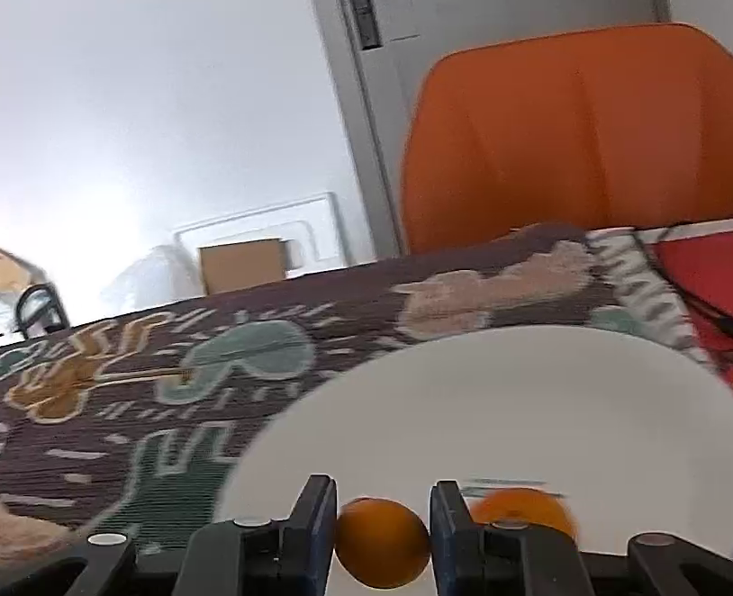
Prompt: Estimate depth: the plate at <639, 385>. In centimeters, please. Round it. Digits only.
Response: 27

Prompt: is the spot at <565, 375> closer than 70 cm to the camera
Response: yep

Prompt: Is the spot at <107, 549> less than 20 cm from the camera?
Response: yep

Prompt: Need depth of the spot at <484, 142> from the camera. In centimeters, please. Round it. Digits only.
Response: 74

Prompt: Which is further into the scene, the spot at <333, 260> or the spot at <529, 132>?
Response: spot at <333, 260>

